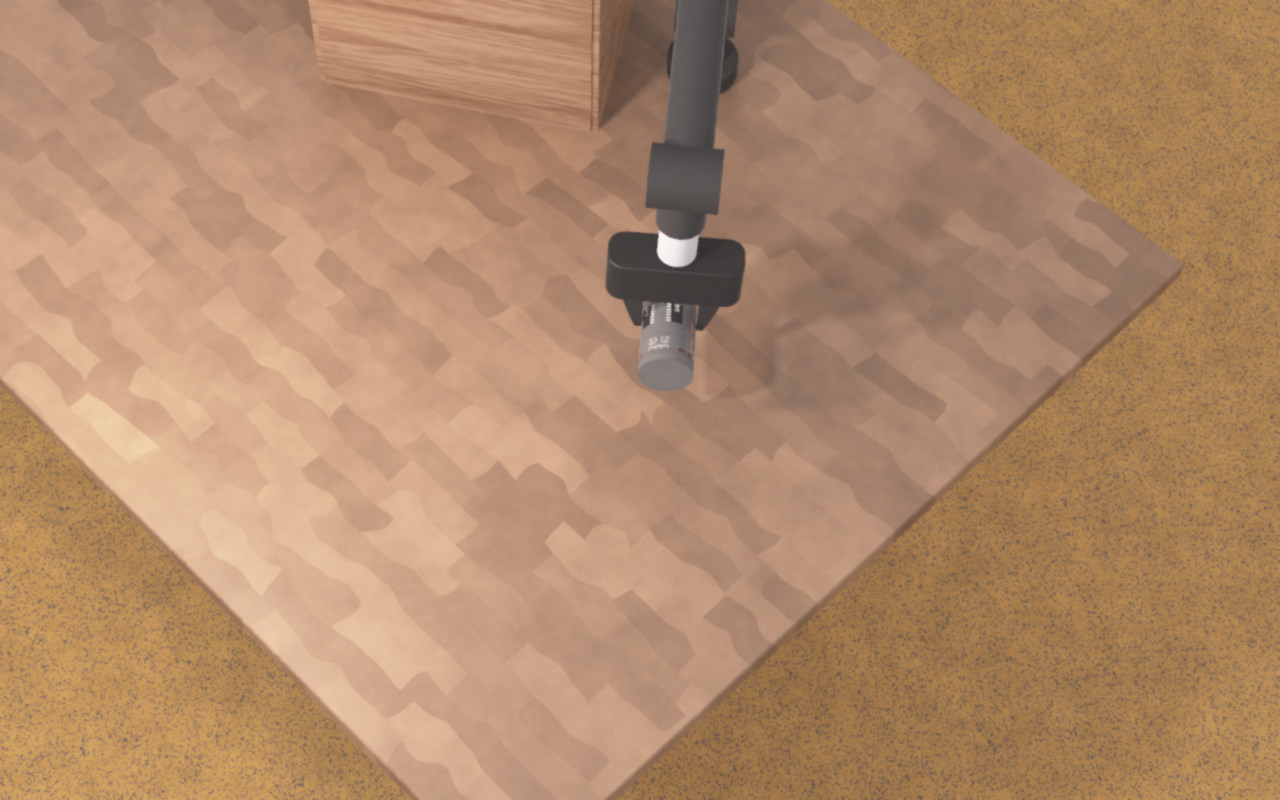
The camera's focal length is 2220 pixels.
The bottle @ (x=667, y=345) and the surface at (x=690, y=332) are 4 cm apart.
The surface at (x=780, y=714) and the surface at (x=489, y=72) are 114 cm apart.
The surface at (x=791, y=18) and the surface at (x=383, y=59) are 55 cm apart.
